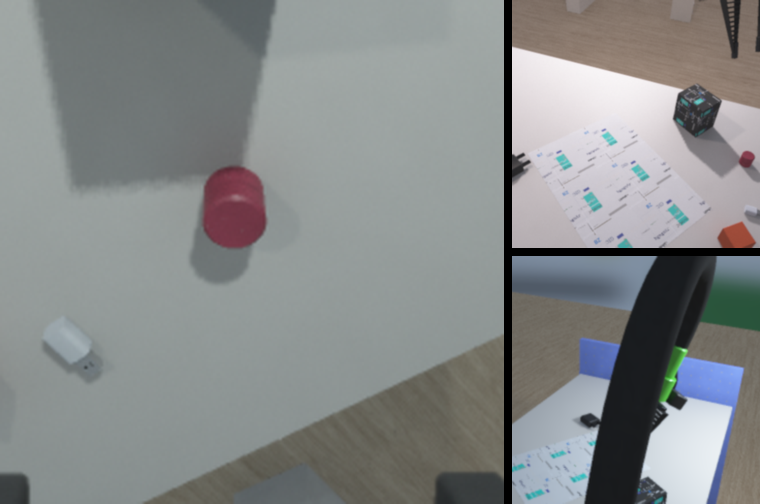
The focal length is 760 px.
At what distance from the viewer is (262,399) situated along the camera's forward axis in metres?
0.38

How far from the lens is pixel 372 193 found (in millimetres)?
316

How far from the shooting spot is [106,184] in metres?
0.31

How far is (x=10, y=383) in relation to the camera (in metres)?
0.37

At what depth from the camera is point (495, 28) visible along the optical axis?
280mm

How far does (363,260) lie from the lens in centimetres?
33.5

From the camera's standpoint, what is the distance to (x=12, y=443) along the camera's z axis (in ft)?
1.30
